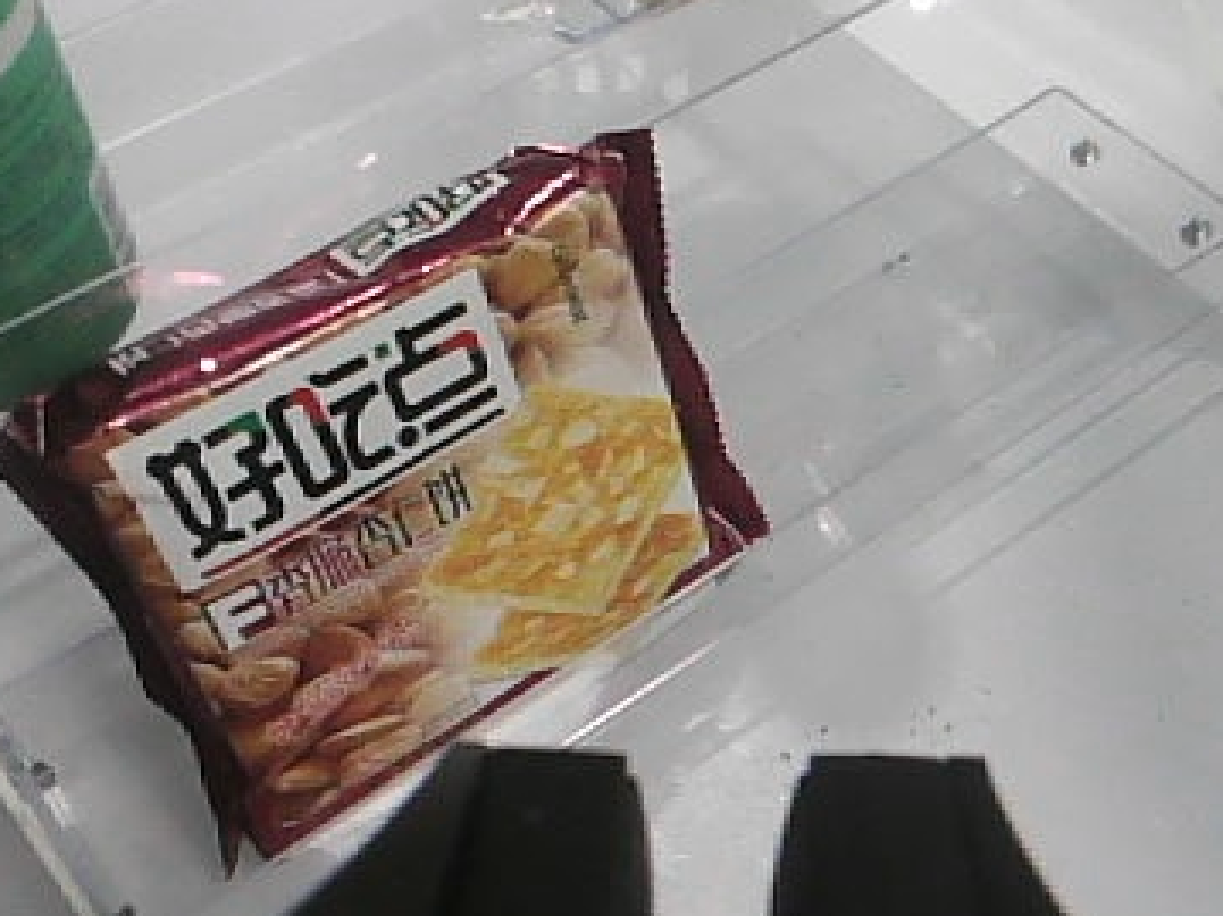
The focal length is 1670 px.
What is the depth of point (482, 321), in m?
0.336
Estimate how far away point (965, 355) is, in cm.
48.1
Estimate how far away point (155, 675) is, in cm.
33.5
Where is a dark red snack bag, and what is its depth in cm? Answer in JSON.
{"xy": [359, 498], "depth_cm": 33.5}
